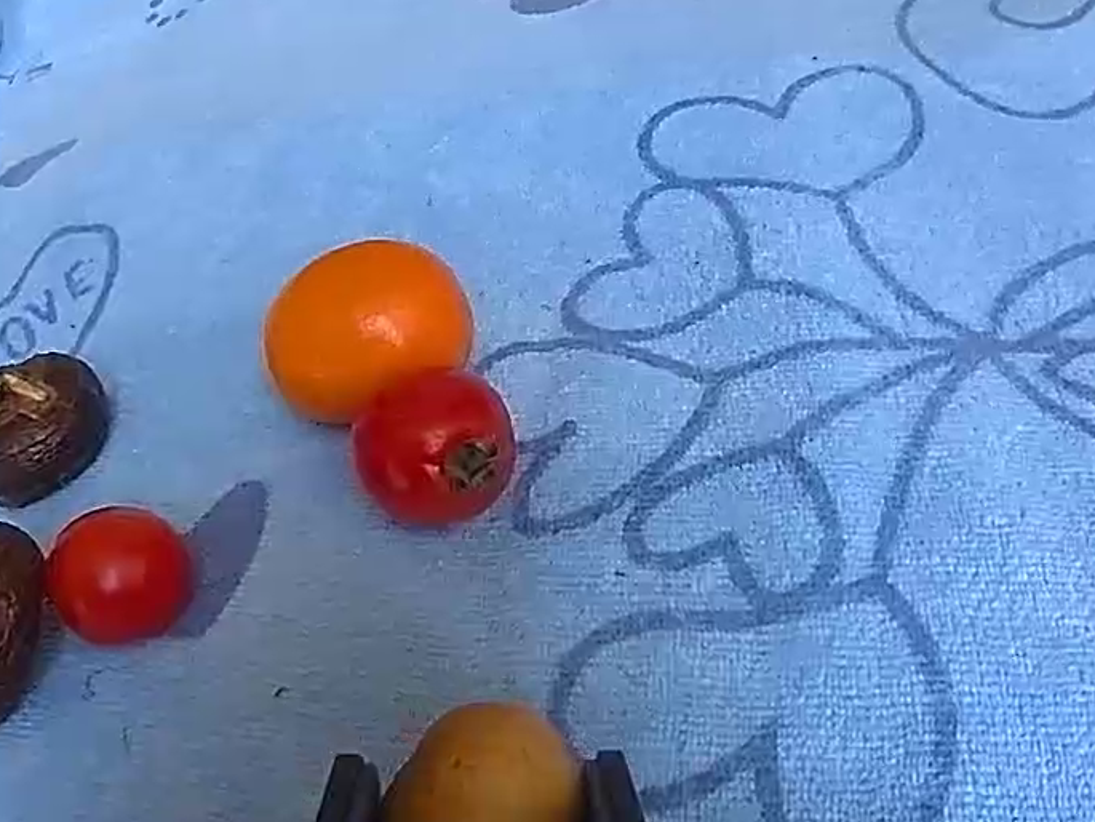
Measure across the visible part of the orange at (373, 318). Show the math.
Real span ≈ 4.2 cm
Edge pixels: (267, 372), (454, 278)
Apparent span = sqrt((454 - 267)^2 + (372 - 278)^2) = 209 px
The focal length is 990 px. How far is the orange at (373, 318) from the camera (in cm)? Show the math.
Distance = focal length * real span / apparent span = 990 * 4.2 / 209 = 19.9 cm
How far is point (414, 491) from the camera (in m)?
0.169
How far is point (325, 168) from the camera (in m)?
0.274
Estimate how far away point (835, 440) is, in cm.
16.6
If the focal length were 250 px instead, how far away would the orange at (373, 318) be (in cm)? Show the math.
Distance = focal length * real span / apparent span = 250 * 4.2 / 209 = 5.0 cm
